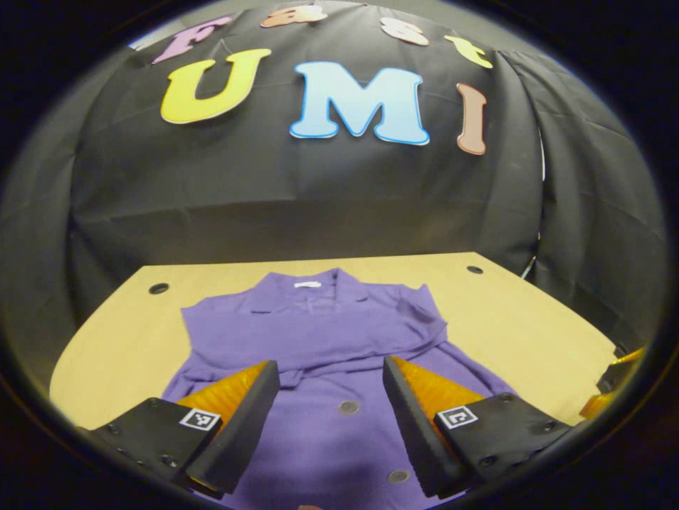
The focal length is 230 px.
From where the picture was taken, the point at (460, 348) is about 12.2 inches away.
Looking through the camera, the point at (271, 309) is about 14.9 inches away.
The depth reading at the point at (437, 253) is 28.5 inches.
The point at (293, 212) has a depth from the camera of 23.0 inches.
